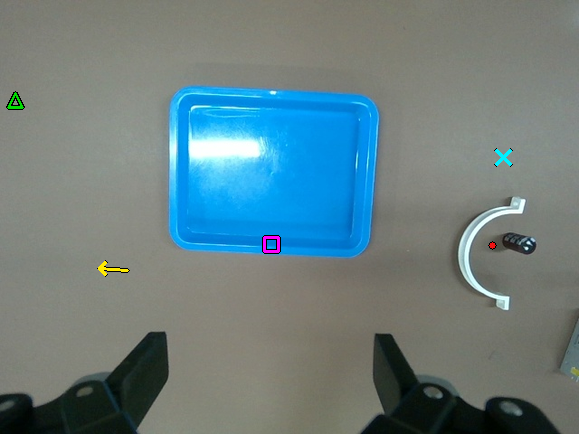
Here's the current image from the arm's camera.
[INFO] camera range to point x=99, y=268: 61.6 cm
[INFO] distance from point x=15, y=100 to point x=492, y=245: 85.1 cm
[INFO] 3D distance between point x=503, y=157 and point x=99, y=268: 73.2 cm
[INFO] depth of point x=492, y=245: 62.1 cm
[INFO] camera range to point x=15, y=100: 57.5 cm
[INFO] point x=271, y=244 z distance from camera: 59.5 cm
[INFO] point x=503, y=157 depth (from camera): 60.0 cm
